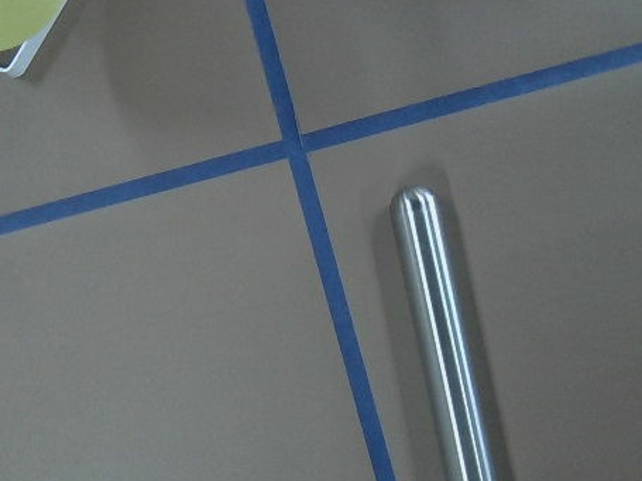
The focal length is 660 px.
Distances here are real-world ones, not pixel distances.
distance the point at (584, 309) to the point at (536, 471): 8.7 cm
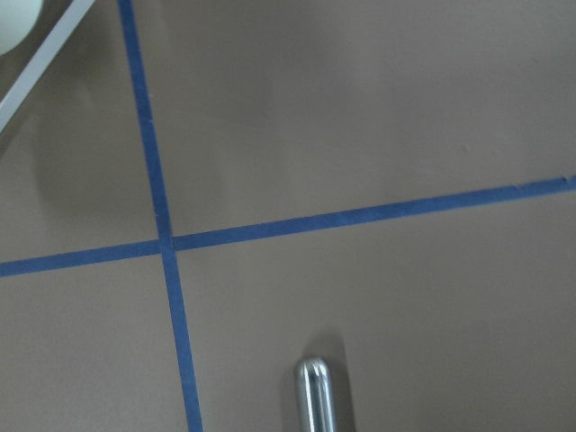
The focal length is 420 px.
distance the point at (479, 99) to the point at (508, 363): 17.3 cm
